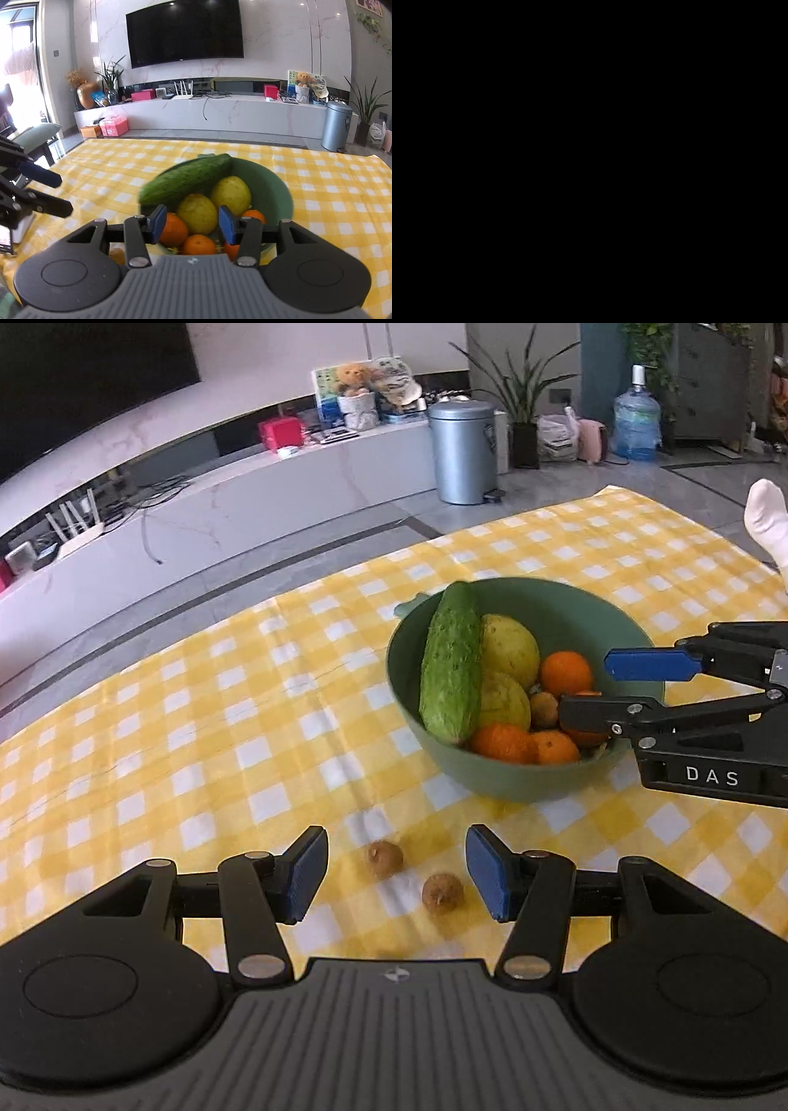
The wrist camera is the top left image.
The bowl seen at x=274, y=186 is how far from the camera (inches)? 9.7 inches
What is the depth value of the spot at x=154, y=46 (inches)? 62.0 inches
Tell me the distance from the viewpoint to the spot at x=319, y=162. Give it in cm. 40.4 centimeters
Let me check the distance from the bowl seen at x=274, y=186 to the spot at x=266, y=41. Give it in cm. 171.0 centimeters
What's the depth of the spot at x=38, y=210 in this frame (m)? 0.112 meters
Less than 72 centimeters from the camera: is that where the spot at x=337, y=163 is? Yes
